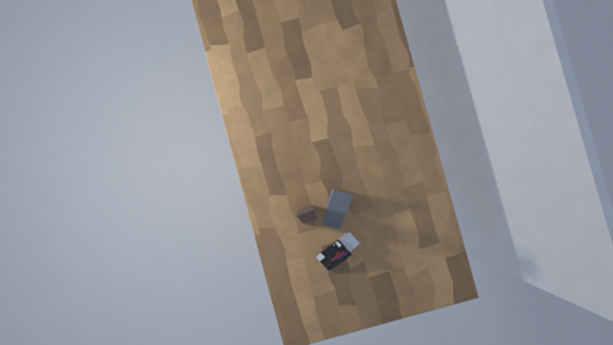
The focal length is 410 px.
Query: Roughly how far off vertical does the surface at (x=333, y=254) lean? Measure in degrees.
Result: 60
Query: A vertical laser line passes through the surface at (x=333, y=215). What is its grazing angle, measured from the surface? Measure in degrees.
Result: 53
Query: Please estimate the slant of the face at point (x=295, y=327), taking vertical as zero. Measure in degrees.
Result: 90
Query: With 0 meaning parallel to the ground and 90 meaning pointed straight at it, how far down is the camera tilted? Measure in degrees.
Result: 89
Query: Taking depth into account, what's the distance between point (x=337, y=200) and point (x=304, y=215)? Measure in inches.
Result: 6
